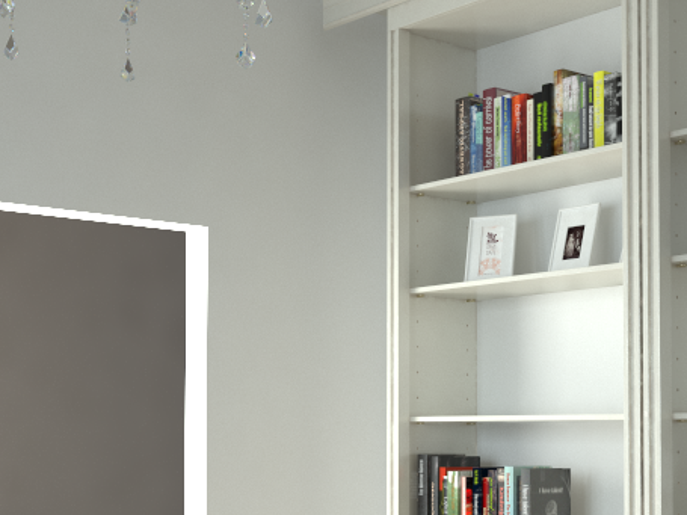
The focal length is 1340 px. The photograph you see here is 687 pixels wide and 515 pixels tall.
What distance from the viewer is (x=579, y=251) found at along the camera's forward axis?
13.4 feet

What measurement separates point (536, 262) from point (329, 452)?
0.95 metres

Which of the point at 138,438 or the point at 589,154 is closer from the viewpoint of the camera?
the point at 589,154

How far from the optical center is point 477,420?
403 cm

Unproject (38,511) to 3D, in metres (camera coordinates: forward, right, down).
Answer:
(5.58, -1.30, 1.08)

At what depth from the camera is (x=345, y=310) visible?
468 cm

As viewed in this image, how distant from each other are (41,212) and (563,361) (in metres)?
1.68

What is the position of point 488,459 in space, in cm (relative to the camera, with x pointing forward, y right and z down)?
(442, 48, 67)

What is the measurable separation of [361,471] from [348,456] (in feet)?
0.27

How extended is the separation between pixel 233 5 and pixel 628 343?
178 centimetres

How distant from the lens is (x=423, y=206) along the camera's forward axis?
441cm

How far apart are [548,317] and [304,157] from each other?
3.29 feet

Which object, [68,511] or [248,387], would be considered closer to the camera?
[248,387]

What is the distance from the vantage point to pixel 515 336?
4.39m

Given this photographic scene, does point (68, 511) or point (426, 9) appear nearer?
point (426, 9)

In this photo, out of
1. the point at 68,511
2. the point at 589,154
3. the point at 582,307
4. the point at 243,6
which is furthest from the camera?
the point at 68,511

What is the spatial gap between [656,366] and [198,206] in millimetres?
1563

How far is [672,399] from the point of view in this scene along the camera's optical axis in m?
3.57

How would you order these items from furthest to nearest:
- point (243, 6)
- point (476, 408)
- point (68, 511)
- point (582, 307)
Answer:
point (68, 511), point (476, 408), point (582, 307), point (243, 6)

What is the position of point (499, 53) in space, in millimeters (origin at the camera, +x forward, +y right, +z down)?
(4569, 509, -667)

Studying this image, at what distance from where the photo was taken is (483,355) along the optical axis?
14.7 feet

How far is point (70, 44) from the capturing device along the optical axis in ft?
13.3

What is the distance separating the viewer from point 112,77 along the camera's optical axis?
4149mm
